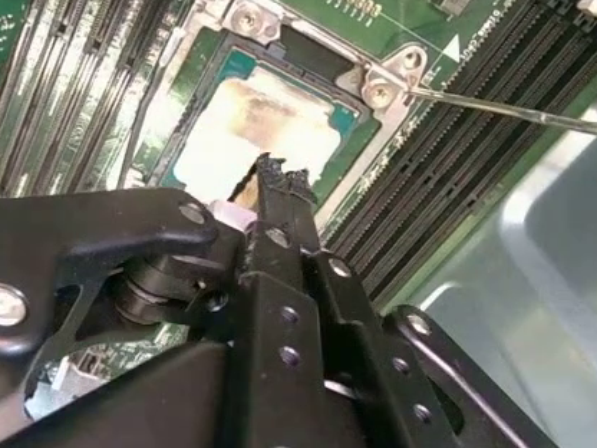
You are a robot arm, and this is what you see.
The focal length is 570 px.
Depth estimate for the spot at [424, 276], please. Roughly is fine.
23 centimetres
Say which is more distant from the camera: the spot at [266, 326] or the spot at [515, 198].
the spot at [515, 198]
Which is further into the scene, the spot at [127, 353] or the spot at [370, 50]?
the spot at [127, 353]
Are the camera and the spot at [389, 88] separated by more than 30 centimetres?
no
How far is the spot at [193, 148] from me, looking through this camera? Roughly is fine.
18 centimetres
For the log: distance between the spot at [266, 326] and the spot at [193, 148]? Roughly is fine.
10 centimetres
